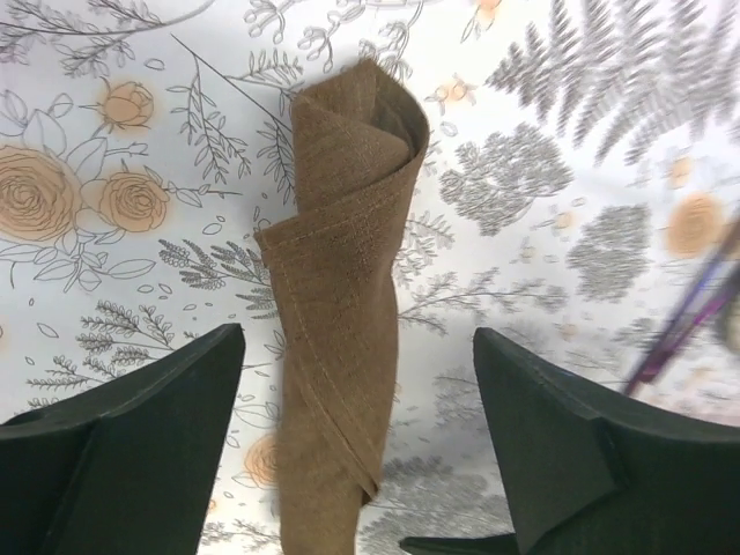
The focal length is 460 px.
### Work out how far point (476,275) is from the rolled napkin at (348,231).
Approximately 108 mm.

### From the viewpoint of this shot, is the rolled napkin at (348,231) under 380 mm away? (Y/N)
Y

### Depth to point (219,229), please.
About 209 mm from the camera.

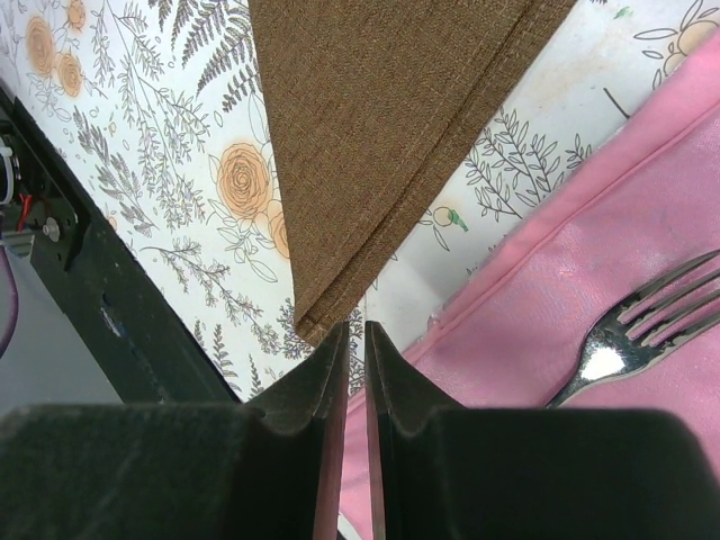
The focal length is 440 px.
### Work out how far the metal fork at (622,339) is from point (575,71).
Approximately 90 mm.

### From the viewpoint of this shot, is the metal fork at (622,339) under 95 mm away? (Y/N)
N

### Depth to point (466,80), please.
About 159 mm from the camera.

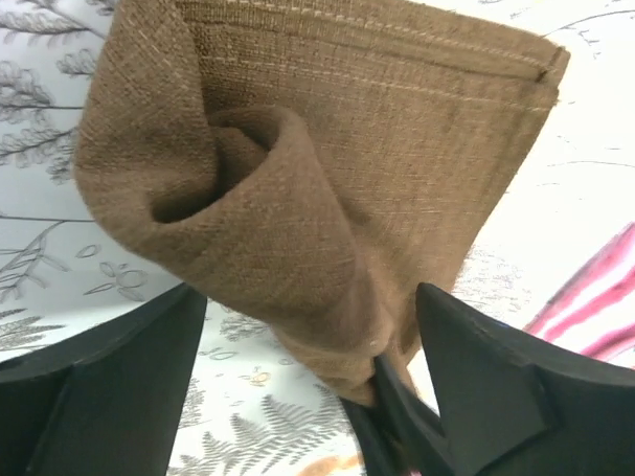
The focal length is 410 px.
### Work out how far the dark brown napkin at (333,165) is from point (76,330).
Approximately 105 mm.

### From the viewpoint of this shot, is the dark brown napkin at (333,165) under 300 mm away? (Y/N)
Y

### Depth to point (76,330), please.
About 139 mm from the camera.

